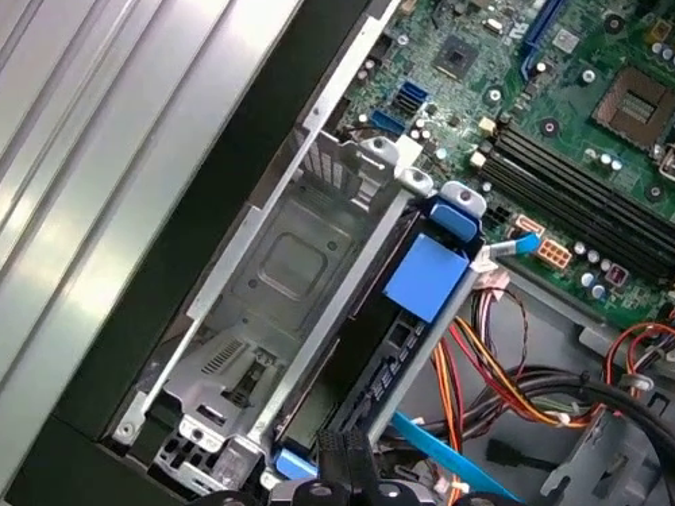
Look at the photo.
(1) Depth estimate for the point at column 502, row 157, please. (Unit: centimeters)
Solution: It's 32.8cm away.
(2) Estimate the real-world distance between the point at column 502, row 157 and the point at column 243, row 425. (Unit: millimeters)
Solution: I get 222mm.
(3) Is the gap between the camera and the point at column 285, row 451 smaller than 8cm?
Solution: no
